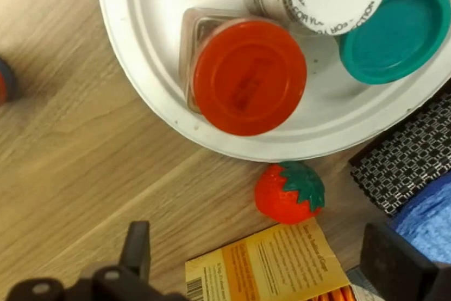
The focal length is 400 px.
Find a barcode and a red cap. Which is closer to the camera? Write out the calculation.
Barcode: pixel (198, 290), depth ≈ 29.7 cm
Red cap: pixel (249, 81), depth ≈ 15.0 cm
Compare the depths: 15.0 < 29.7
Closer: red cap
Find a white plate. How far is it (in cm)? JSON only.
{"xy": [348, 109], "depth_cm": 25.9}
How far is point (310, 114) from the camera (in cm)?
26.4
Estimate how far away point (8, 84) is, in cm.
24.9
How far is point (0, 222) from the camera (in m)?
0.31
